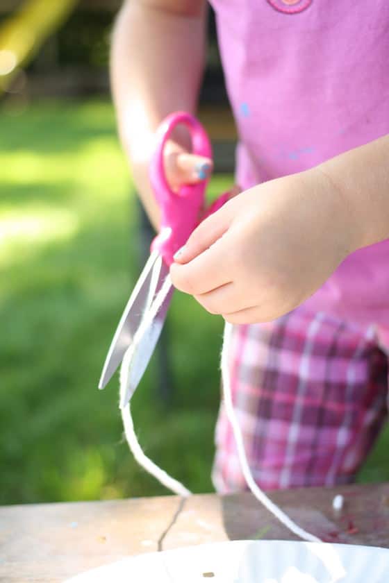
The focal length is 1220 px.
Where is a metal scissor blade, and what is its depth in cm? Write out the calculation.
Pixel: (132, 316)
Opposite edges: (100, 387), (158, 254)
Size in pixels = √((158 - 100)² + (387 - 254)²) = 145 px
Physical size ≈ 6.2 cm
Distance from the camera = focal length × physical size / size in pixels = 1220 × 6.2 / 145 = 52.2 cm
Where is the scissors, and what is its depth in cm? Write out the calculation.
Pixel: (161, 255)
Opposite edges: (121, 407), (196, 120)
Size in pixels = √((196 - 121)² + (407 - 120)²) = 297 px
Physical size ≈ 13.1 cm
Distance from the camera = focal length × physical size / size in pixels = 1220 × 13.1 / 297 = 53.8 cm
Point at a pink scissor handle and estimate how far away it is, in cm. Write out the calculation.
Pixel: (186, 195)
Opposite edges: (169, 264), (183, 112)
Size in pixels = √((183 - 169)² + (264 - 112)²) = 153 px
Physical size ≈ 7.1 cm
Distance from the camera = focal length × physical size / size in pixels = 1220 × 7.1 / 153 = 56.6 cm
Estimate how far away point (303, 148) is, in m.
0.601
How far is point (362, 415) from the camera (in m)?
0.700
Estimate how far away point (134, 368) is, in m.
0.510
